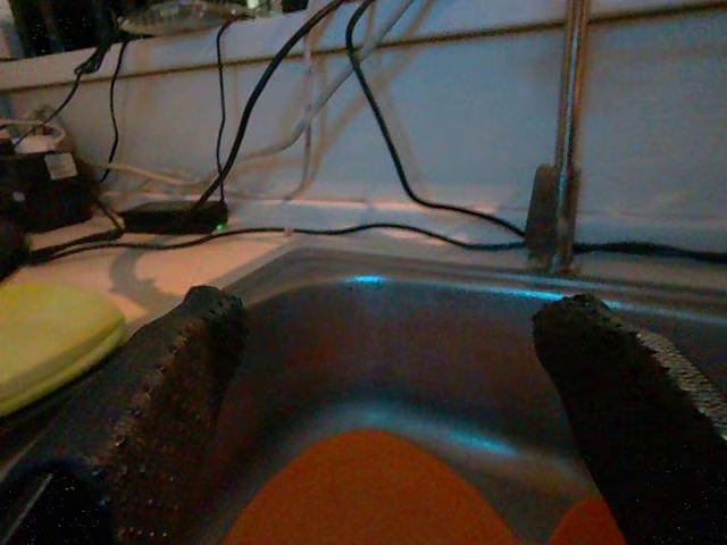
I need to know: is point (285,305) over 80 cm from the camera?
nope
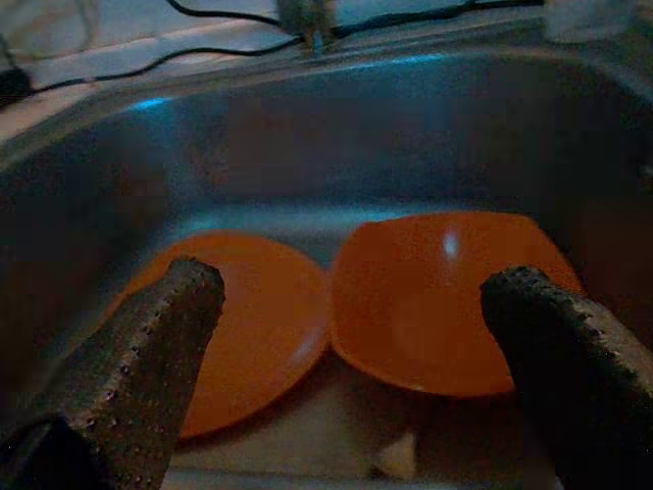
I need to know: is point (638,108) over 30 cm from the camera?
nope
